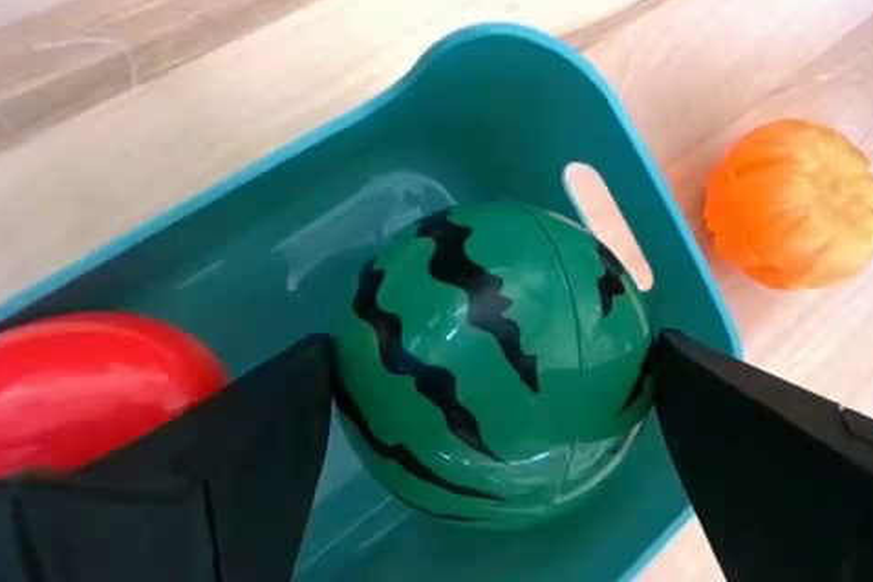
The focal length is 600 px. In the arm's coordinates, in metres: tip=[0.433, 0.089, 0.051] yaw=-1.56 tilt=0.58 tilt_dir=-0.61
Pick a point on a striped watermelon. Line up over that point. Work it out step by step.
Striped watermelon: pixel (485, 354)
Where the gripper would land: (492, 356)
Gap right in the image: about -0.010 m
Gap up in the image: about 0.002 m
Image right, in the arm's axes = (cos(yaw), sin(yaw)) = (cos(-1.56), sin(-1.56)) = (0.011, -1.000)
Image up, in the arm's axes = (-sin(yaw), cos(yaw)) = (1.000, 0.011)
Move = gap right * image right + gap up * image up = -0.010 * (0.011, -1.000) + 0.002 * (1.000, 0.011) = (0.002, 0.010) m
Target = tip + move = (0.433, 0.089) + (0.002, 0.010) = (0.435, 0.099) m
Distance to move = sqrt(0.002^2 + 0.010^2) = 0.010 m
Lined up already (within 0.02 m)? 0.010 < 0.02, so yes
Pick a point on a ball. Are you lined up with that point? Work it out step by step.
Ball: pixel (625, 372)
Where the gripper would land: (492, 356)
Gap right in the image: about 0.012 m
Gap up in the image: about -0.001 m
Image right, in the arm's axes = (cos(yaw), sin(yaw)) = (cos(-1.56), sin(-1.56)) = (0.011, -1.000)
Image up, in the arm's axes = (-sin(yaw), cos(yaw)) = (1.000, 0.011)
Move = gap right * image right + gap up * image up = 0.012 * (0.011, -1.000) + (-0.001) * (1.000, 0.011) = (-0.001, -0.012) m
Target = tip + move = (0.433, 0.089) + (-0.001, -0.012) = (0.432, 0.077) m
Distance to move = sqrt((-0.001)^2 + (-0.012)^2) = 0.012 m
Lined up (within 0.02 m)? 0.012 < 0.02, so yes
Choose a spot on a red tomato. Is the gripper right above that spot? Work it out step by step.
Red tomato: pixel (48, 388)
Where the gripper would land: (492, 356)
Gap right in the image: about -0.069 m
Gap up in the image: about -0.002 m
Image right, in the arm's axes = (cos(yaw), sin(yaw)) = (cos(-1.56), sin(-1.56)) = (0.011, -1.000)
Image up, in the arm's axes = (-sin(yaw), cos(yaw)) = (1.000, 0.011)
Move = gap right * image right + gap up * image up = -0.069 * (0.011, -1.000) + (-0.002) * (1.000, 0.011) = (-0.003, 0.069) m
Target = tip + move = (0.433, 0.089) + (-0.003, 0.069) = (0.430, 0.158) m
Distance to move = sqrt((-0.003)^2 + 0.069^2) = 0.069 m
Lined up (within 0.02 m)? 0.069 >= 0.02, so no
